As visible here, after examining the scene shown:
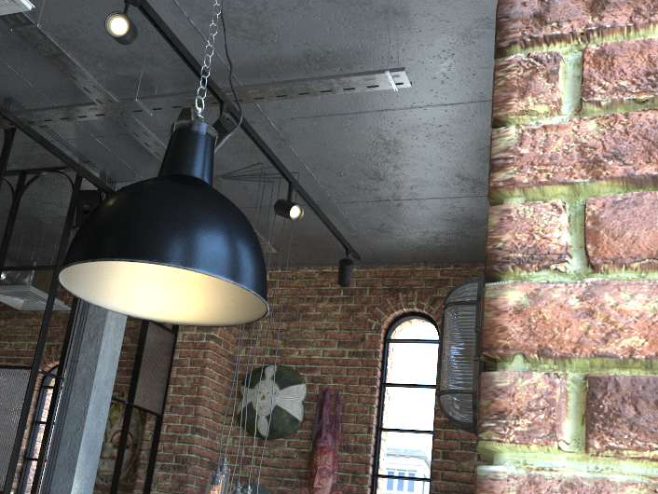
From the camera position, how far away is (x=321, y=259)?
5.99 meters

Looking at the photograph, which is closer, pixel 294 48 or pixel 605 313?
pixel 605 313

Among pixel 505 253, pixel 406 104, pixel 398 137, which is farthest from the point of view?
pixel 398 137

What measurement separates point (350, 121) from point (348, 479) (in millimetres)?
2566

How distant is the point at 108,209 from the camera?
1.91 meters

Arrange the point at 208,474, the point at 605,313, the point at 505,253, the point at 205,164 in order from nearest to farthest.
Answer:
1. the point at 605,313
2. the point at 505,253
3. the point at 205,164
4. the point at 208,474

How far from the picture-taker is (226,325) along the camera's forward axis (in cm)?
224

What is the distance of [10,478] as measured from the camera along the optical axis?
4250mm

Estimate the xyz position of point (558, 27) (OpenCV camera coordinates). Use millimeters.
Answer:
(185, -177, 672)

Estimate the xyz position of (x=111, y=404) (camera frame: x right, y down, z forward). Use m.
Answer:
(-1.66, 1.20, 6.19)

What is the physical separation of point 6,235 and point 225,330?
5.72 feet

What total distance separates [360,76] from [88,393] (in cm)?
242

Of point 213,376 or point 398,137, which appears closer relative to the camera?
point 398,137

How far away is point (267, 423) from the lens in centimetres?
567

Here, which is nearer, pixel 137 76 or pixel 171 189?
pixel 171 189

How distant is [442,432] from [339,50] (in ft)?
9.32

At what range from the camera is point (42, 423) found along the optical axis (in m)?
6.55

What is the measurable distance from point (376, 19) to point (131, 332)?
395cm

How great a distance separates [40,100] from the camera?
13.7 feet

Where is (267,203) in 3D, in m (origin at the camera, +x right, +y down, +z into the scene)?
(-0.38, -0.27, 5.13)

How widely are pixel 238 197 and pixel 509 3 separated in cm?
444

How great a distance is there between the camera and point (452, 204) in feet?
15.9

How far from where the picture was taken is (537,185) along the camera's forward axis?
0.63 metres
